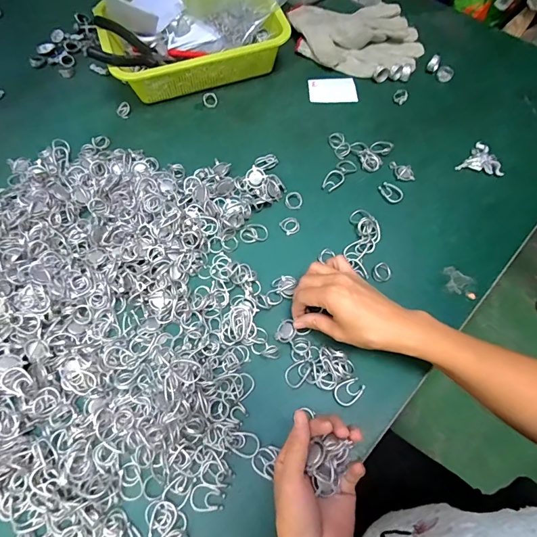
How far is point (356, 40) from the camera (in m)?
0.63
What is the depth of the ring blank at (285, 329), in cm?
42.1
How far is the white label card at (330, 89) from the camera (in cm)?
60.6
